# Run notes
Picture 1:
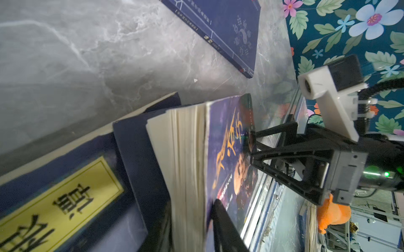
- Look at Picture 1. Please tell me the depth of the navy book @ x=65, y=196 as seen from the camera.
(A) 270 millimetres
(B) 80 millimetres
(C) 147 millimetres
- (B)
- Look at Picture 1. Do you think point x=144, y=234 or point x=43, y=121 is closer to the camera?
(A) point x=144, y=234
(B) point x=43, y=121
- (B)
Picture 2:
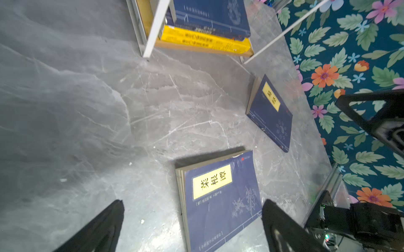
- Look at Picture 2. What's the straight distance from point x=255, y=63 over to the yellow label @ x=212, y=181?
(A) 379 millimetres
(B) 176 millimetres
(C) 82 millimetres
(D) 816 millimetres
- (A)
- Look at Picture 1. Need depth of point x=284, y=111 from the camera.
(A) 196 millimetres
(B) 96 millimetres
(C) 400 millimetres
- (C)
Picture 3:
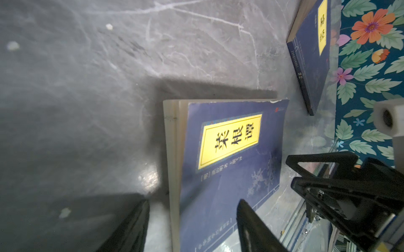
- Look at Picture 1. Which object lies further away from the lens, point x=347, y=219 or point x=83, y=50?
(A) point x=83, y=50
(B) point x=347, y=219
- (B)
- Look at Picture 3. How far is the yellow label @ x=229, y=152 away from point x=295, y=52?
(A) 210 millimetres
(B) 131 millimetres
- (A)
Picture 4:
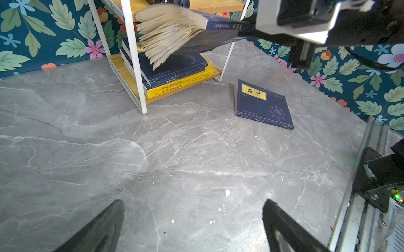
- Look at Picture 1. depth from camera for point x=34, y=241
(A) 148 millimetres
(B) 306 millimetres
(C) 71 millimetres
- (C)
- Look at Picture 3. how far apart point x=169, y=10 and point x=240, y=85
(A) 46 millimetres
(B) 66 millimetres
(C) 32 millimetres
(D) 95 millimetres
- (D)
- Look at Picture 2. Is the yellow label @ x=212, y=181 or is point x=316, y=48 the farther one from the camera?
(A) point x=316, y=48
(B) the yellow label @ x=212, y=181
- (A)
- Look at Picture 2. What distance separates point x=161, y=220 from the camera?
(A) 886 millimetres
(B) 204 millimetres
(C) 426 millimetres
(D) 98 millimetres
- (B)
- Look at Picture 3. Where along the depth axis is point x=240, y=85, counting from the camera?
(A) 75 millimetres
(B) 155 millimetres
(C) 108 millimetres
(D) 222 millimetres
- (B)
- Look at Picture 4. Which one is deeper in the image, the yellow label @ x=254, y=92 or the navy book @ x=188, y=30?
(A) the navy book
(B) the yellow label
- (B)
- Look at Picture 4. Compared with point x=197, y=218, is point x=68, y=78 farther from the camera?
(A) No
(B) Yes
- (B)
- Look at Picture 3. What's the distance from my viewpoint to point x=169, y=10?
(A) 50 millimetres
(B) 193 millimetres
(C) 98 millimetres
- (C)
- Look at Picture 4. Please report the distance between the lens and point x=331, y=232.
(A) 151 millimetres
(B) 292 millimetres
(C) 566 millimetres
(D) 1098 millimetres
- (B)
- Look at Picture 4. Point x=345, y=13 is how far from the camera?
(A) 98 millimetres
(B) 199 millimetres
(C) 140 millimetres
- (C)
